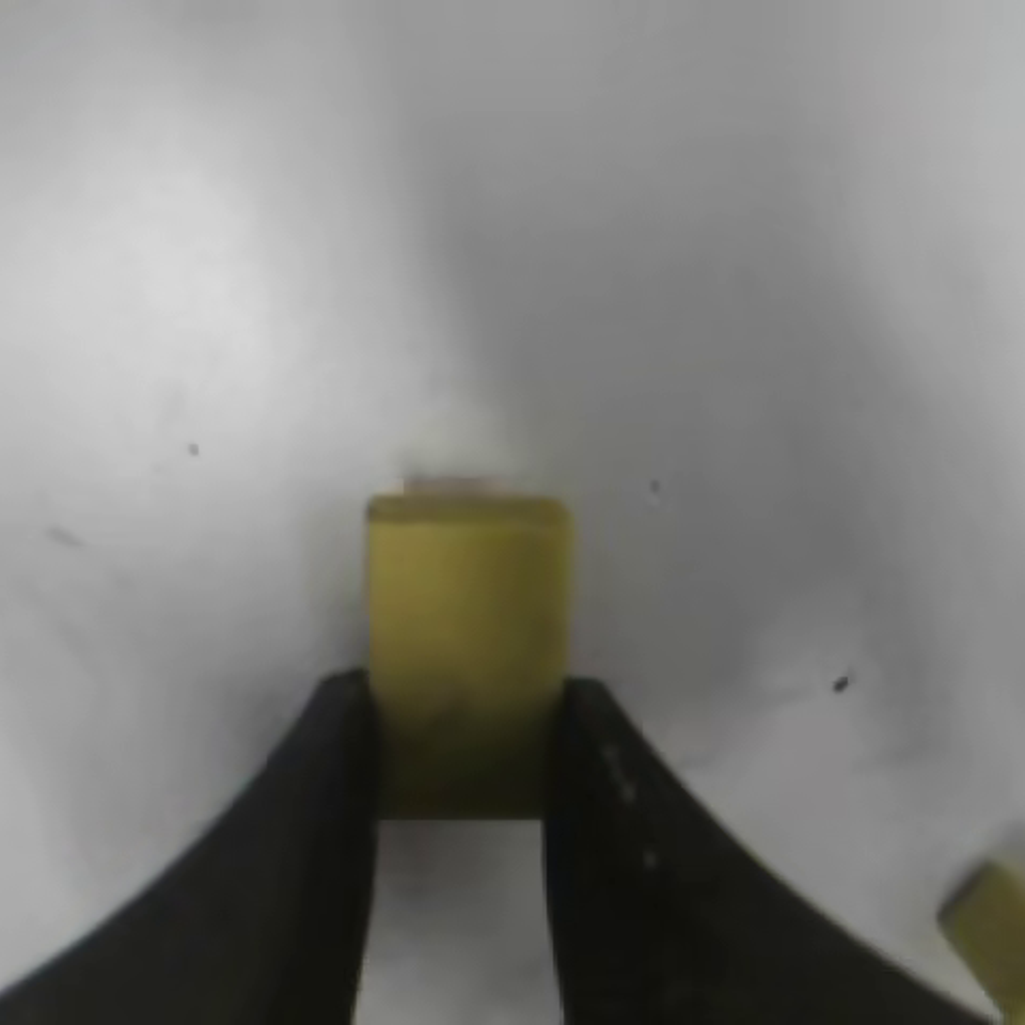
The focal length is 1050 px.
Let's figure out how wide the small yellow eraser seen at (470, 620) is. about 0.9 inches
